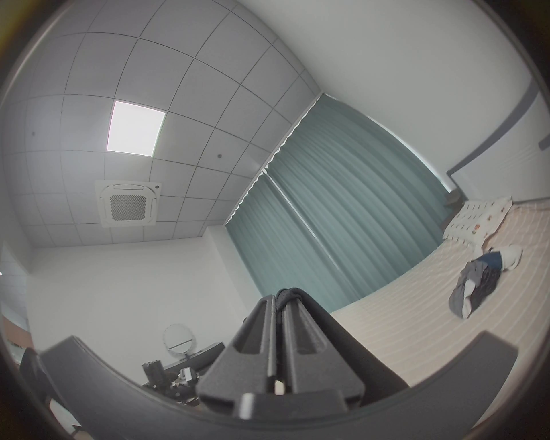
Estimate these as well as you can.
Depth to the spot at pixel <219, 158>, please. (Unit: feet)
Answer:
6.6 ft.
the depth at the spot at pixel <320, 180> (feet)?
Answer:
6.7 ft.
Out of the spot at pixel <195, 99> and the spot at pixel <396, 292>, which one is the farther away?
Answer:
The spot at pixel <195, 99>.
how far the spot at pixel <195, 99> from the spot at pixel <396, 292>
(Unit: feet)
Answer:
8.8 ft.
